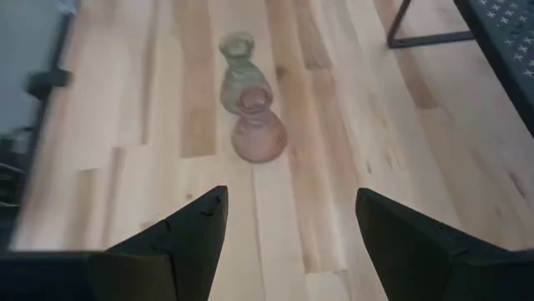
Compute the x-y correction (gripper frame, no approach) needed to point the gripper at the black holder at pixel <462, 36>. Answer: 28.0cm right; 7.6cm up.
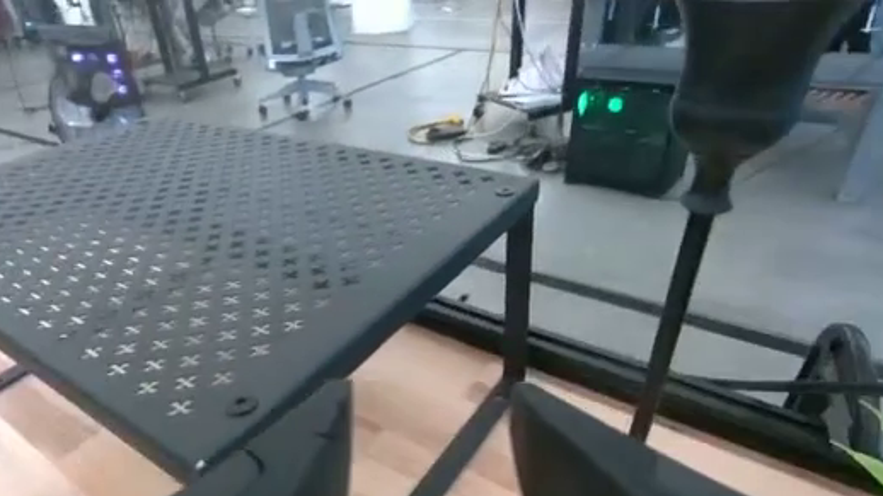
Compute the x-y correction (gripper frame, no approach) needed to point the gripper at the tall black holder at pixel <757, 40>. Answer: 6.0cm right; 6.7cm up.
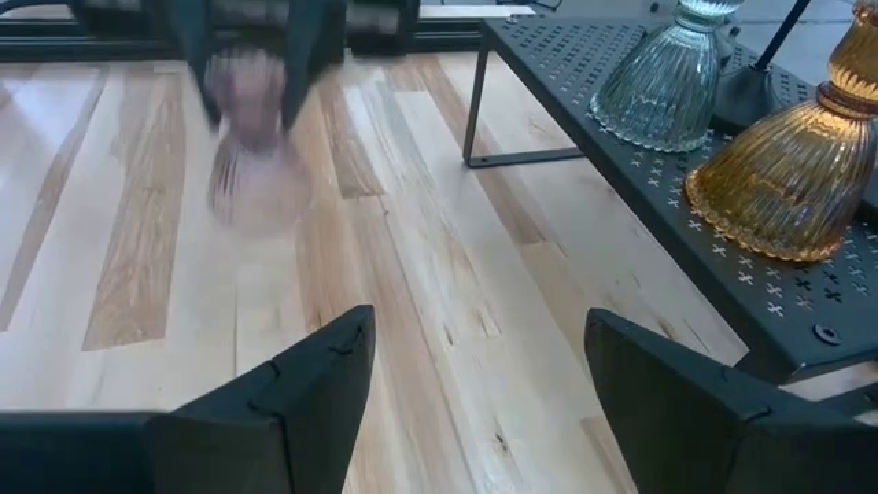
Compute the x-y correction (gripper frame, no approach) needed to point the gripper at the tall black holder at pixel <748, 100>. Answer: 17.6cm right; 4.6cm up.
